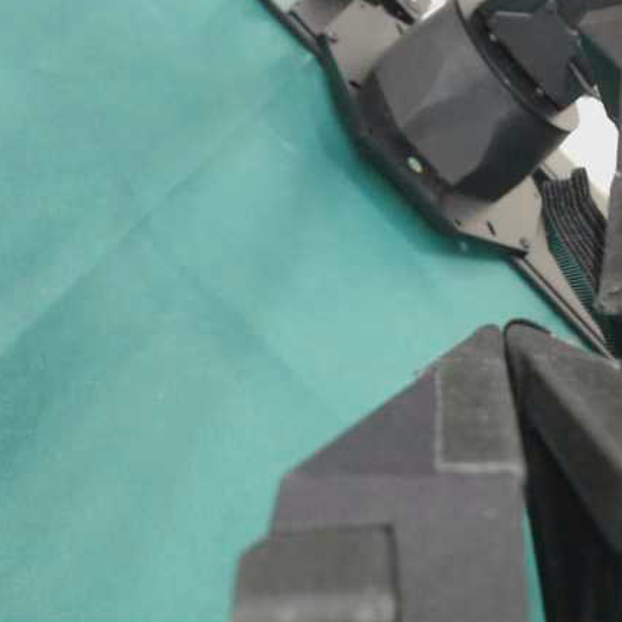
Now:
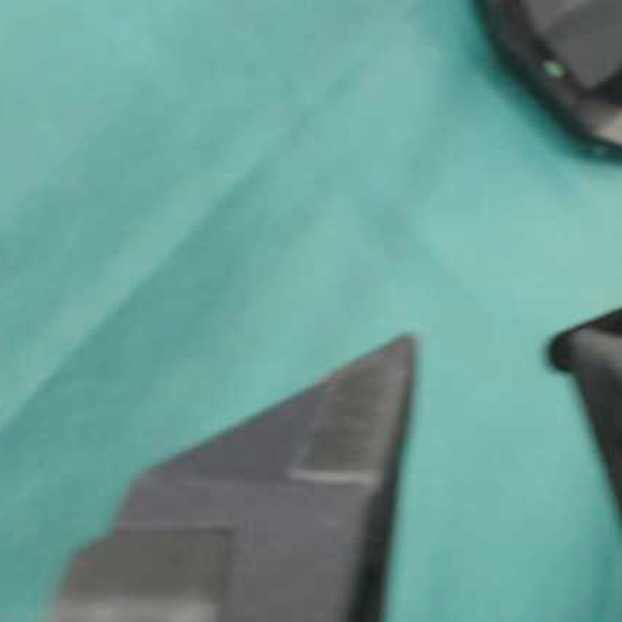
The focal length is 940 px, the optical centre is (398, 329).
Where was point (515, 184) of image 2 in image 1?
[377, 283]
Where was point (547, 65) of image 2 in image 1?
[408, 160]
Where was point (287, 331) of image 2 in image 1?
[116, 464]
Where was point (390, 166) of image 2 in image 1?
[239, 271]
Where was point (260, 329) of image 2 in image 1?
[83, 465]
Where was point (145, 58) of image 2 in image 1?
out of view
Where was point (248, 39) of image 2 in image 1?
[81, 138]
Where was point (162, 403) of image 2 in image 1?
out of view
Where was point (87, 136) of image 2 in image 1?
out of view
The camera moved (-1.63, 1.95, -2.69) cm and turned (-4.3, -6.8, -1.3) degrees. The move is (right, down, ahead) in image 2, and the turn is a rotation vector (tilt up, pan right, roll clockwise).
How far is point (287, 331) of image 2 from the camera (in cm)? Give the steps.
Match in image 1: (116, 464)
Lens distortion: small
Without the rotation = (116, 464) rotated by (4.3, 6.8, 1.3) degrees = (234, 385)
Shift in y = 385 - 331 = 54 px
Pixels from centre = 385 - 329 = 56 px
Depth = (focal length * move down - pixels from centre * move ahead) / shift = (940 * 1.95 - 56 * (-2.69)) / 54 = (1833 - (-150.64)) / 54 = 1983.64 / 54 = 36.7 cm
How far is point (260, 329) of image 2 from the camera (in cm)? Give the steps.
Match in image 1: (83, 465)
Lens distortion: small
Without the rotation = (83, 465) rotated by (4.3, 6.8, 1.3) degrees = (203, 385)
Shift in x = 203 - 260 = -57 px
Pixels from centre = 203 - 398 = -195 px
Depth = (focal length * move right - pixels from centre * move ahead) / shift = (940 * (-1.63) - (-195) * (-2.69)) / (-57) = (-1532.2 - 524.55) / (-57) = -2056.75 / (-57) = 36.1 cm
